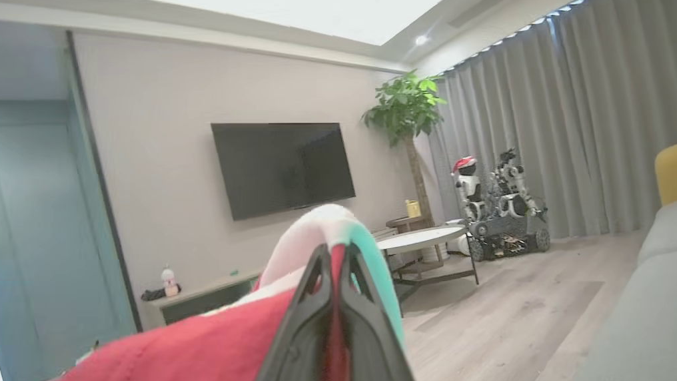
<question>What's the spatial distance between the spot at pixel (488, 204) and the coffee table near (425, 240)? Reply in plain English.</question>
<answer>I'd say 5.5 feet.</answer>
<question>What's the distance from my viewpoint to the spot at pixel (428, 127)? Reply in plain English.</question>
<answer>11.4 feet or so.</answer>
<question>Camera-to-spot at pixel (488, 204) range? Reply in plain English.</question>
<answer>11.2 feet.</answer>
